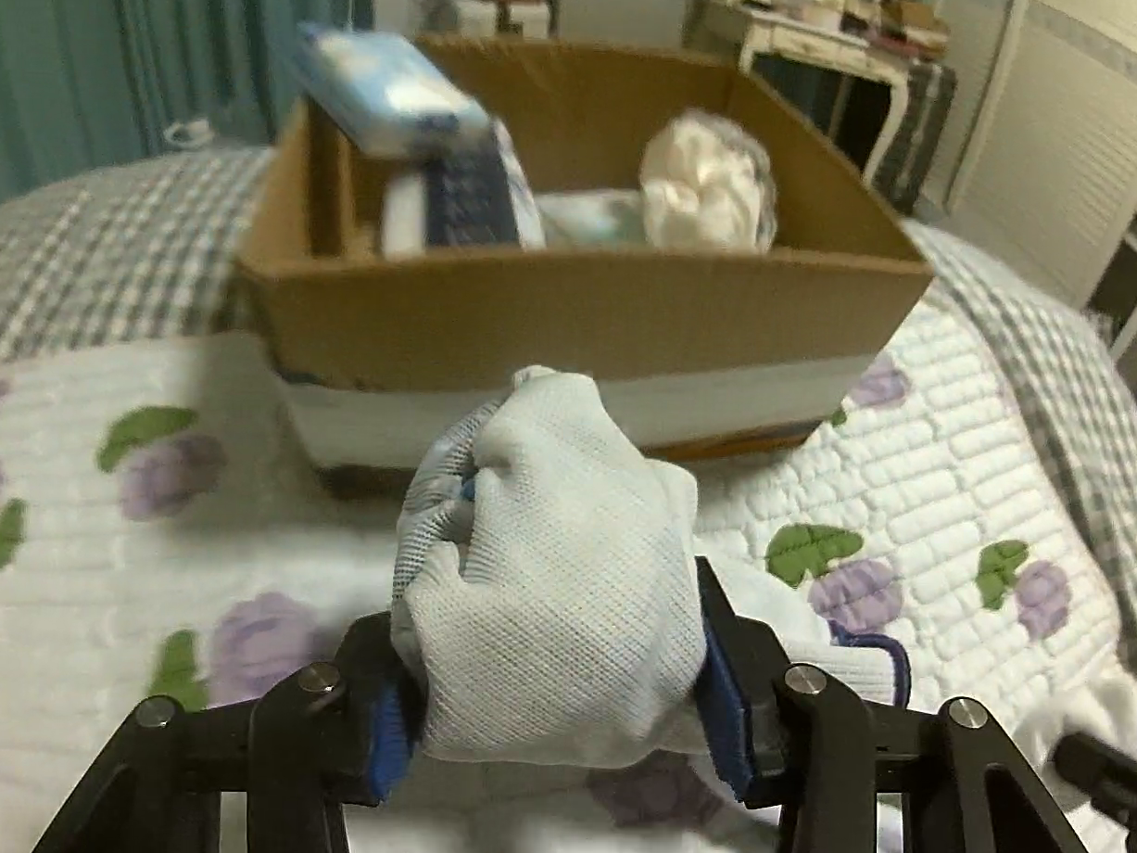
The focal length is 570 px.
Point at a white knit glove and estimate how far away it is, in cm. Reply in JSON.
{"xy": [545, 578], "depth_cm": 8.1}
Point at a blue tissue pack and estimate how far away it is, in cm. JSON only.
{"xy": [375, 83], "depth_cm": 15.6}
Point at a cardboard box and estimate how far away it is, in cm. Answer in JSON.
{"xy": [704, 351], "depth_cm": 16.7}
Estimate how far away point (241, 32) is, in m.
1.386
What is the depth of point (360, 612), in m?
0.160
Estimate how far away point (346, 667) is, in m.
0.079
